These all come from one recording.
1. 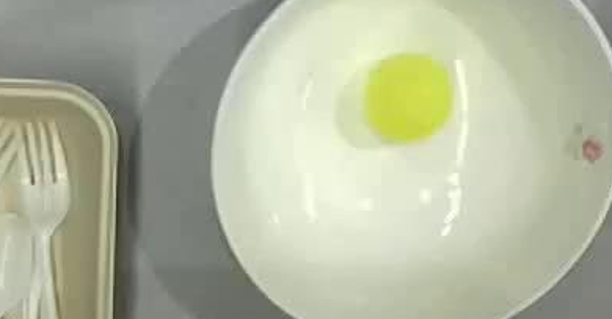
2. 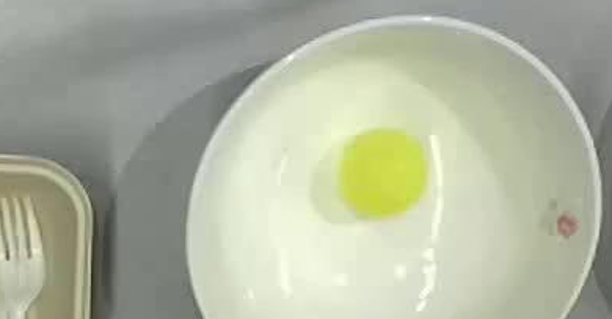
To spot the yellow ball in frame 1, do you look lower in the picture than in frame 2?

no

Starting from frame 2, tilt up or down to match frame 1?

down

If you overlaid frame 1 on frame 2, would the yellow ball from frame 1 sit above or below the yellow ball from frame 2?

above

